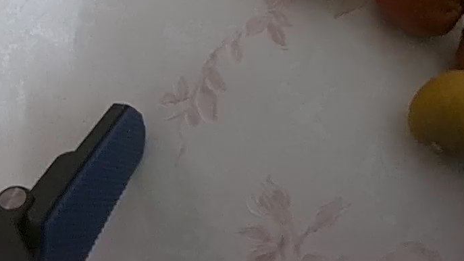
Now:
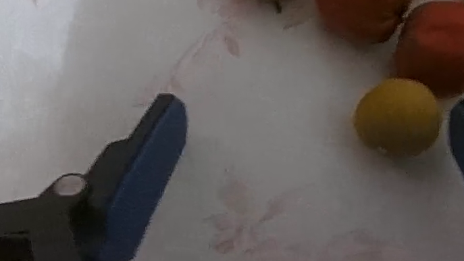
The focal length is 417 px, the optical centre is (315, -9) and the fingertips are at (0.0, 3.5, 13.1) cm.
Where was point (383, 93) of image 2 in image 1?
[438, 87]
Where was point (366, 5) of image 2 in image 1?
out of view
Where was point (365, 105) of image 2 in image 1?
[419, 101]
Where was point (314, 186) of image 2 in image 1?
[365, 192]
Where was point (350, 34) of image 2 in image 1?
[409, 24]
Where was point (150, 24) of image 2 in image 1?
[184, 8]
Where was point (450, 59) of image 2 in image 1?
out of view
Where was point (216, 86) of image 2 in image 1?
[258, 80]
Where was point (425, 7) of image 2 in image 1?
out of view
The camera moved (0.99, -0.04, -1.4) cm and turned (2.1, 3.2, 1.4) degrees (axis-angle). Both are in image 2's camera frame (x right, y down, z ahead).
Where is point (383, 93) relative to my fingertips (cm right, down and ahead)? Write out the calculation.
Same point in image 1: (438, 87)
Lens distortion: too large to triangulate
Depth ≈ 11.2 cm
Right of the camera = (x - centre x) × depth / focal length = (383 - 315) × 11.2 / 417 = 1.8 cm
Down from the camera = (y - centre y) × depth / focal length = (93 - (-9)) × 11.2 / 417 = 2.7 cm
Offset = (right, down, depth) - fingertips = (1.8, 2.7, 11.2) - (0.0, 3.5, 13.1) = (1.8, -0.8, -1.9) cm
Between the fingers? maybe
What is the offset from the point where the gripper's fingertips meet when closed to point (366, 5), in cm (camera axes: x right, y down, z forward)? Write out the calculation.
Same point in image 1: out of view, so can't triangulate
Depth ≈ 12.8 cm
Right of the camera = (x - centre x) × depth / focal length = (366 - 315) × 12.8 / 417 = 1.6 cm
Down from the camera = (y - centre y) × depth / focal length = (5 - (-9)) × 12.8 / 417 = 0.4 cm
Offset = (right, down, depth) - fingertips = (1.6, 0.4, 12.8) - (0.0, 3.5, 13.1) = (1.6, -3.1, -0.3) cm
Between the fingers? no
